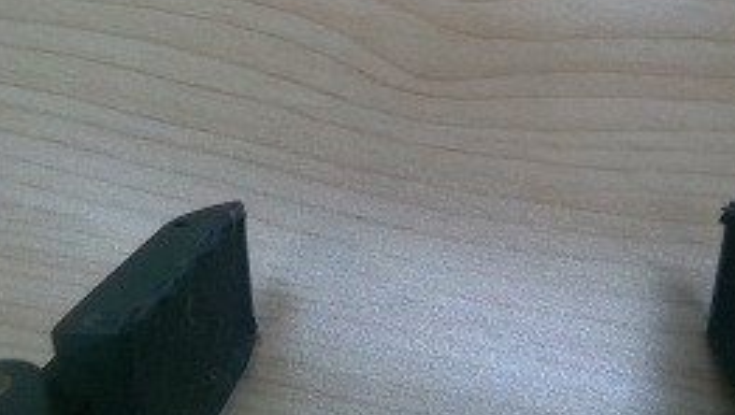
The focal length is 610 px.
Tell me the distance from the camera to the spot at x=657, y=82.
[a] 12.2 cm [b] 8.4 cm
a
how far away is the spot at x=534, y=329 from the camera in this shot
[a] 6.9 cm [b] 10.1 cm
b
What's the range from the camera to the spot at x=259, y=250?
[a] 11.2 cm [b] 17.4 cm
a
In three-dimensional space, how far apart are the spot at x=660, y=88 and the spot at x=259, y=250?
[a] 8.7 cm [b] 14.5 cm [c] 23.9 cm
a
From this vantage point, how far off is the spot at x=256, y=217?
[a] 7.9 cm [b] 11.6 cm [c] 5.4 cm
b
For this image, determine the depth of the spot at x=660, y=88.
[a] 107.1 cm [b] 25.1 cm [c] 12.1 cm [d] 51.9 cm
c
